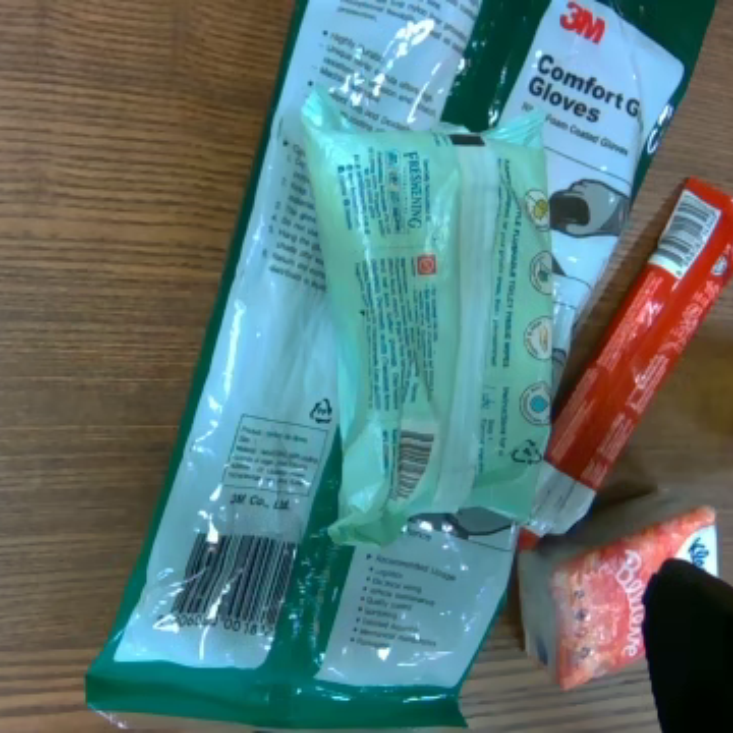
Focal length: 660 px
1. Is it accurate to tell a viewer of this photo that the black striped barcode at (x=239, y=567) sits on the left side of the pale green wipes packet at (x=432, y=200)?
yes
2. With a horizontal ruler's zero at the left edge of the photo, which has the larger reading, the black striped barcode or the pale green wipes packet at (x=432, y=200)?
the pale green wipes packet
